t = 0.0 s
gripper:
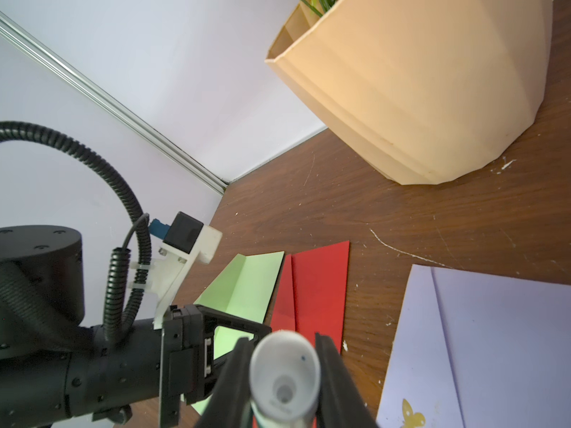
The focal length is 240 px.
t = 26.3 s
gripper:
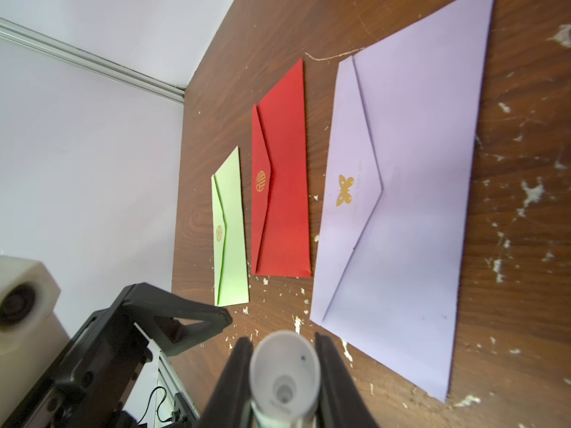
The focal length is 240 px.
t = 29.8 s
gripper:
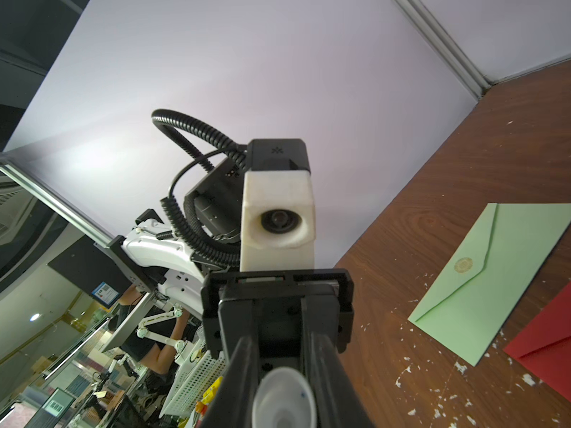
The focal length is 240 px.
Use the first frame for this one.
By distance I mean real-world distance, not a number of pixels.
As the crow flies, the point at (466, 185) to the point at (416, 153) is 68 millimeters.
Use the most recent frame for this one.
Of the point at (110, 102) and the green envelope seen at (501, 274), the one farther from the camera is the point at (110, 102).
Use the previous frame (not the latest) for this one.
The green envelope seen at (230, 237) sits 416 millimeters from the camera.
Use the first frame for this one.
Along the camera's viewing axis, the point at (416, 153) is 222 millimeters out.
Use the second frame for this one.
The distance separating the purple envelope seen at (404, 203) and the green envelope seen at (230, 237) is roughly 303 millimeters.
